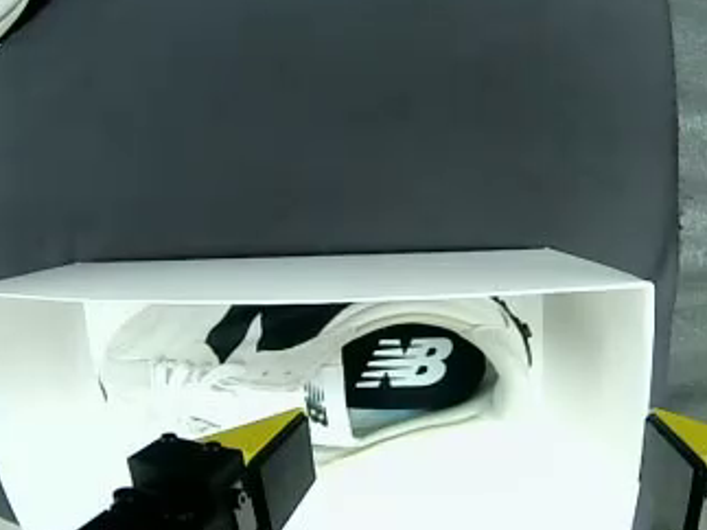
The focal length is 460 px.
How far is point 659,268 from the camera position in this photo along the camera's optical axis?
11.86 inches

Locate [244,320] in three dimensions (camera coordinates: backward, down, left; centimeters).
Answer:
(-26.7, 3.2, 6.5)

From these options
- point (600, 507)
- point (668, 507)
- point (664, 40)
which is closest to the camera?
point (668, 507)

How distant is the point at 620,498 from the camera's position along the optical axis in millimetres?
194

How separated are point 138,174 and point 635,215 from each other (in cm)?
37.8

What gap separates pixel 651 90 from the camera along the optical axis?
28.3 centimetres

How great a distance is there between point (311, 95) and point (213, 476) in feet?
0.91

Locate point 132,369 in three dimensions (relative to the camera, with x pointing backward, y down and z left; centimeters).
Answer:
(-28.6, 7.0, 15.5)

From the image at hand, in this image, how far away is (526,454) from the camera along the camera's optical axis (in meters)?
0.33

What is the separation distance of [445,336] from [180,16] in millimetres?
303

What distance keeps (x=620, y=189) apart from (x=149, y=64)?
0.37 metres

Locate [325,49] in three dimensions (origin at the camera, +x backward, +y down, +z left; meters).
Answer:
(-0.299, -0.148, 0.027)

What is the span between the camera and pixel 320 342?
0.23 m

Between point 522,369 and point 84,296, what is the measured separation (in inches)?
9.05

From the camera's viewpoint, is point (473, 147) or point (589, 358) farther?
point (473, 147)

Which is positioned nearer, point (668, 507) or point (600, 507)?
point (668, 507)

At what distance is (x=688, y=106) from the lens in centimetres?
28.2

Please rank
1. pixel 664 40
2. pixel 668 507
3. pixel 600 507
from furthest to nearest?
1. pixel 664 40
2. pixel 600 507
3. pixel 668 507

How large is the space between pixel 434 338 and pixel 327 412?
8.5cm

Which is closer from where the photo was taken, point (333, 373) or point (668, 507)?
point (668, 507)

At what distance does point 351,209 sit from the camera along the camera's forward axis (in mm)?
313

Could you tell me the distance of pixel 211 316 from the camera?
0.28m

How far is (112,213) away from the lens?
328mm
